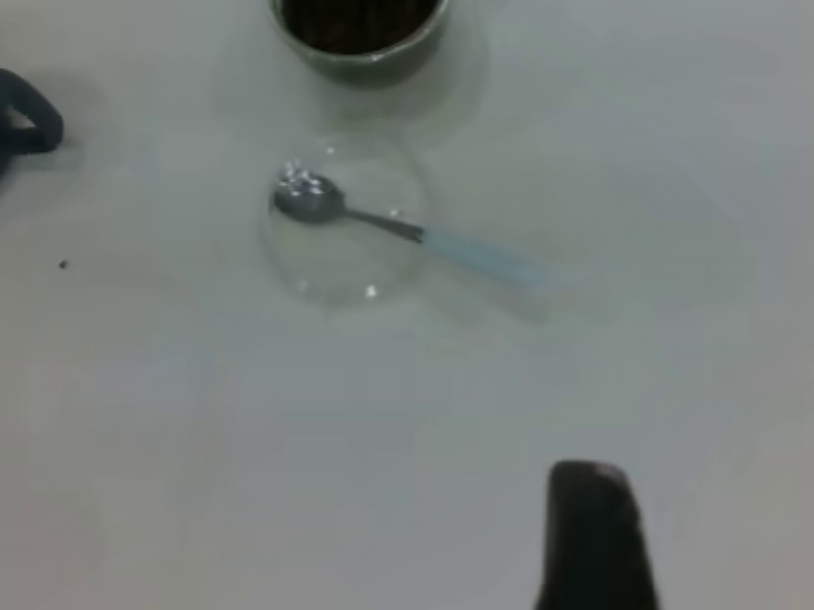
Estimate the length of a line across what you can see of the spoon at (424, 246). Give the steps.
True span ≈ 12.5 cm
Opposite edges: (277, 185), (517, 285)
Apparent span = sqrt((517 - 277)^2 + (285 - 185)^2) = 260 px
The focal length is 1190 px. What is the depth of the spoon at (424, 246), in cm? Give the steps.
Depth = focal length * true span / apparent span = 1190 * 12.5 / 260 = 57.2 cm
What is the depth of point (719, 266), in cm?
52.4
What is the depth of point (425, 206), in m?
0.56
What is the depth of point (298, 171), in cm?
57.4
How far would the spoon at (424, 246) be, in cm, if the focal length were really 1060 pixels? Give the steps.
Depth = focal length * true span / apparent span = 1060 * 12.5 / 260 = 51.0 cm
